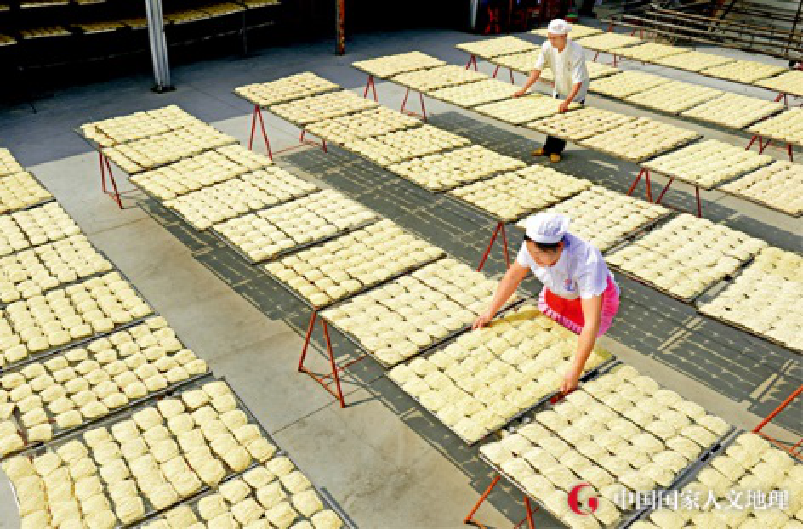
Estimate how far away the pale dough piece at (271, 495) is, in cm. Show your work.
Opposite edges: (258, 502), (283, 489)
Actual size ≈ 18.2 cm
Size in the image = √((283 - 258)² + (502 - 489)²) = 28 px
Focal length ≈ 630 px
Distance = focal length × actual size / size in the image = 630 × 18.2 / 28 = 409.5 cm
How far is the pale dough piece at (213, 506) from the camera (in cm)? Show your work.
Opposite edges: (198, 513), (224, 500)
Actual size ≈ 18.4 cm
Size in the image = √((224 - 198)² + (513 - 500)²) = 29 px
Distance = focal length × actual size / size in the image = 630 × 18.4 / 29 = 399.7 cm
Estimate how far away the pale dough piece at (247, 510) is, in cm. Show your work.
Opposite edges: (235, 519), (259, 505)
Actual size ≈ 18.0 cm
Size in the image = √((259 - 235)² + (519 - 505)²) = 28 px
Distance = focal length × actual size / size in the image = 630 × 18.0 / 28 = 405.0 cm
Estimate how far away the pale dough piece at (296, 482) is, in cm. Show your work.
Opposite edges: (284, 487), (306, 477)
Actual size ≈ 16.5 cm
Size in the image = √((306 - 284)² + (487 - 477)²) = 24 px
Distance = focal length × actual size / size in the image = 630 × 16.5 / 24 = 433.1 cm
